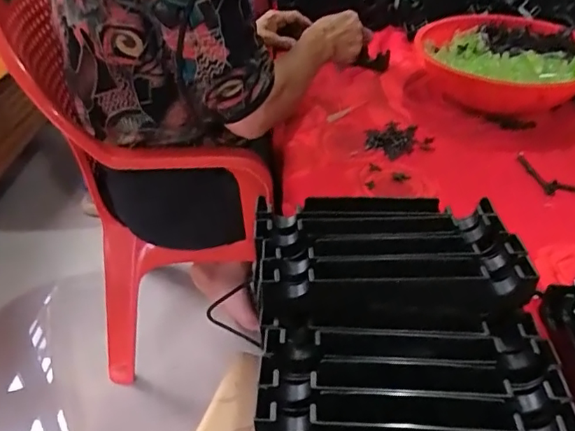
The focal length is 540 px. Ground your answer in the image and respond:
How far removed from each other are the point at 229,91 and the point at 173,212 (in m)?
0.196

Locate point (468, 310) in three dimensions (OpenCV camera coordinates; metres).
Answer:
(0.135, 0.071, 0.406)

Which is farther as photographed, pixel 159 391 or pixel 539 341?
pixel 159 391

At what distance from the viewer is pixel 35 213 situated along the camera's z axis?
149.2 centimetres

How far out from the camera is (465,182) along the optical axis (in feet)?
2.158

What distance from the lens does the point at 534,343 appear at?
1.255 ft

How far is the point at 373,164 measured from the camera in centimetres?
69.4

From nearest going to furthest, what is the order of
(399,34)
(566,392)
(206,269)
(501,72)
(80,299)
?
(566,392)
(501,72)
(206,269)
(399,34)
(80,299)

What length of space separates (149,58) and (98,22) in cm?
6.9

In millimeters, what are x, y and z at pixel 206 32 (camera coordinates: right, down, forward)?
(-95, -213, 622)

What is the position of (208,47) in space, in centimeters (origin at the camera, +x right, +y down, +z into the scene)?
(-9.2, -19.4, 62.0)

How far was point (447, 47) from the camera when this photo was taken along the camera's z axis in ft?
2.968

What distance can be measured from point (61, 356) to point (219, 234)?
849mm

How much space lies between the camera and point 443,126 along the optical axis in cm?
79.1

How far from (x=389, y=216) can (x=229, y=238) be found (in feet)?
1.314

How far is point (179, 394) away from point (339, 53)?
681 mm

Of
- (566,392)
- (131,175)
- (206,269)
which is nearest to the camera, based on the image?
(566,392)

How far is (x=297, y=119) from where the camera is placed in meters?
0.836

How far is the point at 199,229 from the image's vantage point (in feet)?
2.523

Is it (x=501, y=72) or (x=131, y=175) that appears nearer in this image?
(x=131, y=175)

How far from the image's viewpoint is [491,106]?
0.784 meters

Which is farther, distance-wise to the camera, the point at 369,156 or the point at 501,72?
the point at 501,72

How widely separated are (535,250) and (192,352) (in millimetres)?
683
